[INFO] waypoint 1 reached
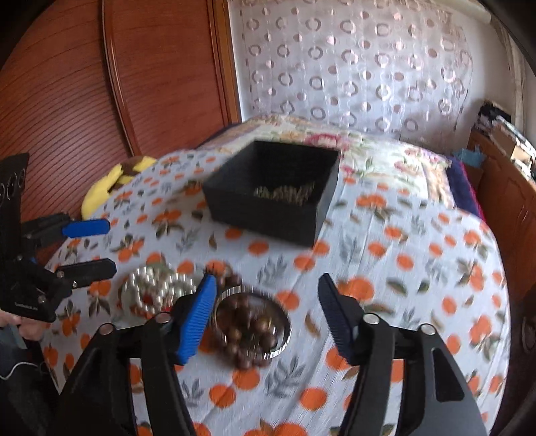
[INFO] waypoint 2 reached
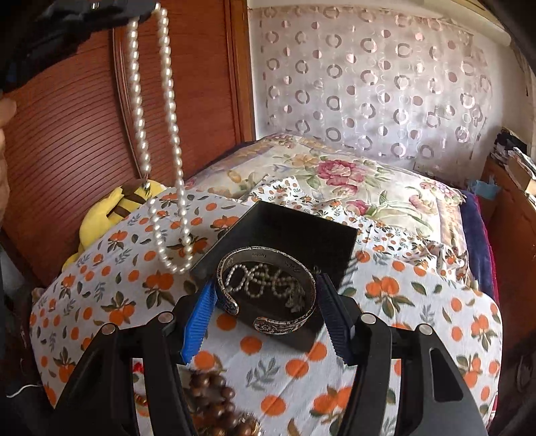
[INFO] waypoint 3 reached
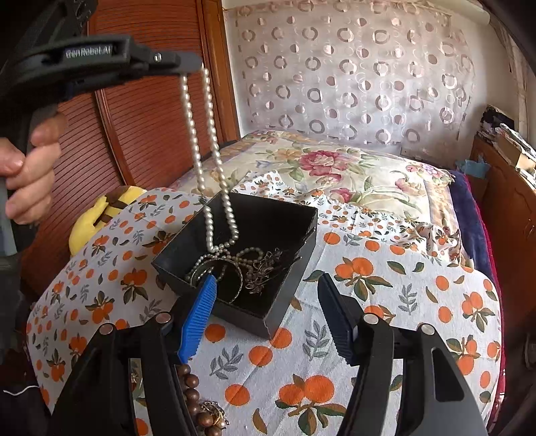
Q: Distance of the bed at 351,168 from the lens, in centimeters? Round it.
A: 94 cm
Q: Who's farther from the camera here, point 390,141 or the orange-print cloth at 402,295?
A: point 390,141
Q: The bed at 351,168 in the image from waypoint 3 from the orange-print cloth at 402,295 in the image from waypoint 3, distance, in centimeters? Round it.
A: 89 cm
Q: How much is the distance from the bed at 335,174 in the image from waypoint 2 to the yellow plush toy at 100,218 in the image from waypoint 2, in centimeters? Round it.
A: 100 cm
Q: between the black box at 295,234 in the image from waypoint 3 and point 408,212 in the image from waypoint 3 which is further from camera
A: point 408,212 in the image from waypoint 3
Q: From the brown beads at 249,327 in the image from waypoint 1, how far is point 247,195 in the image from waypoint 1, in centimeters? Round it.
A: 11 cm
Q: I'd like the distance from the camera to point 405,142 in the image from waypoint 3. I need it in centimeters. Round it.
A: 147 cm
